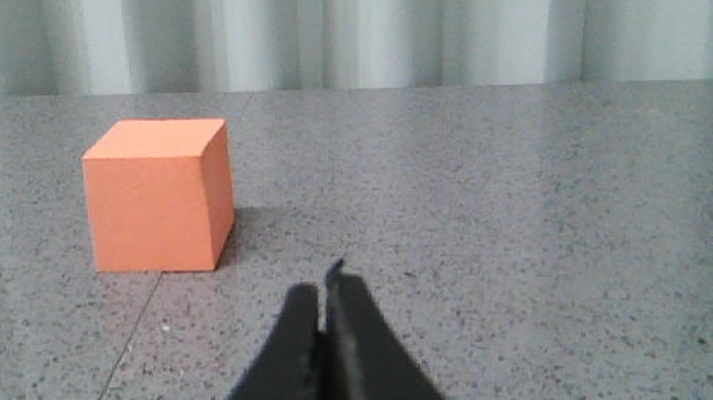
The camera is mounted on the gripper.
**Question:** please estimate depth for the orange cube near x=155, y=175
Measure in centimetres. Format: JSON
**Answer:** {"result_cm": 36.2}

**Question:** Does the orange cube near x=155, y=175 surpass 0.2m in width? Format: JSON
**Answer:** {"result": false}

